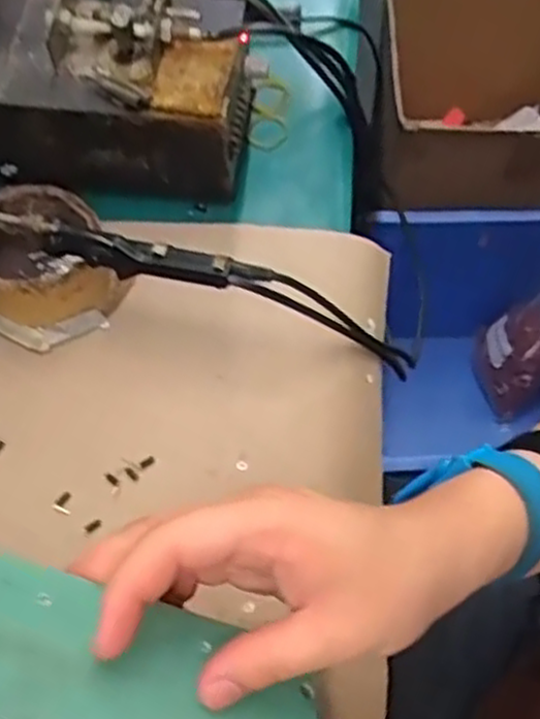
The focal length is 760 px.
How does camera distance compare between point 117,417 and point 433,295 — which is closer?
point 117,417

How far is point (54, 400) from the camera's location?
1.565 feet

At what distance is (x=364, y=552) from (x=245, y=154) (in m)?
0.372

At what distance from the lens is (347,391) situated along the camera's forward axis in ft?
1.590

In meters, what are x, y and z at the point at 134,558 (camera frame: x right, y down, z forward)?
(-0.049, 0.074, 0.273)

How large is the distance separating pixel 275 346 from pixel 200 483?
0.102m

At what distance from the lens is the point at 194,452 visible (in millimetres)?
458

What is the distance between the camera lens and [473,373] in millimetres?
1288

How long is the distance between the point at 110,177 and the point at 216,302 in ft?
0.391

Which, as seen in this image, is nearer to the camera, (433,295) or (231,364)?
(231,364)

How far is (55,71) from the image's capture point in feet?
1.730

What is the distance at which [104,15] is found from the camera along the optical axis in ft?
1.781

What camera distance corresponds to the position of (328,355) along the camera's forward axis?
1.608 feet

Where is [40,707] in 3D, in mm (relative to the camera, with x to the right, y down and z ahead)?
(-77, 118, 245)

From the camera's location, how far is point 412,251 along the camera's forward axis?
1245mm

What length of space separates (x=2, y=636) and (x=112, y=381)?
24.2cm

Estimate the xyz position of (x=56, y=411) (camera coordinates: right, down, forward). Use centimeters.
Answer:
(-12.7, 3.5, 47.2)

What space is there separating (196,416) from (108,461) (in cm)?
6.0

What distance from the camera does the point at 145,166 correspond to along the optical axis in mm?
537

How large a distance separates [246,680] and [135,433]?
20.6 cm
